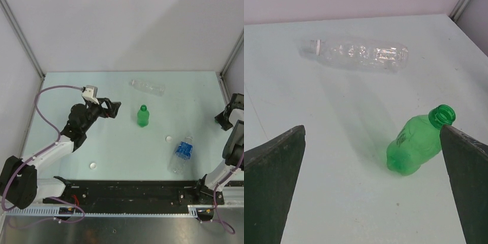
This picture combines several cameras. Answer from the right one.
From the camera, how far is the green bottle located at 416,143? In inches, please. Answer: approx. 12.3 inches
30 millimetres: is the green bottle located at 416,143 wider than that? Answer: yes
